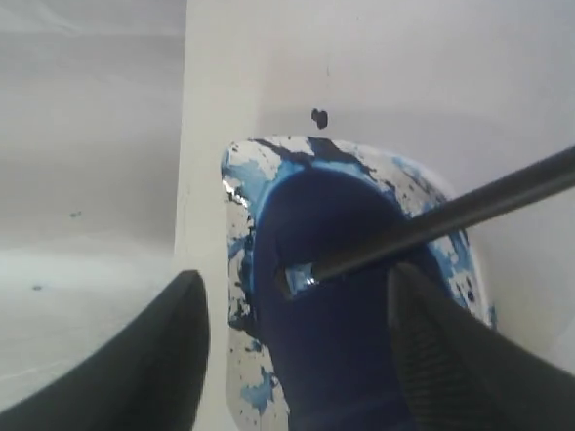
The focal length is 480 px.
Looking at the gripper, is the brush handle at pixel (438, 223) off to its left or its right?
Should be right.
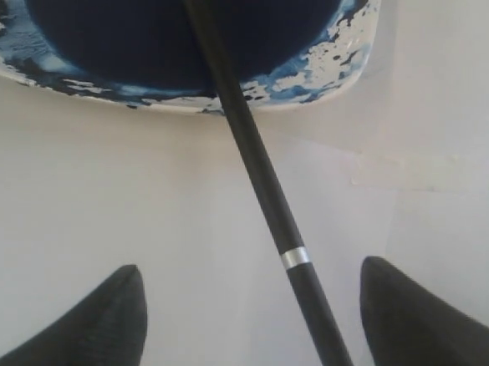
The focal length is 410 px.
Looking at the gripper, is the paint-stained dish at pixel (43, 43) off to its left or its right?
Should be left.
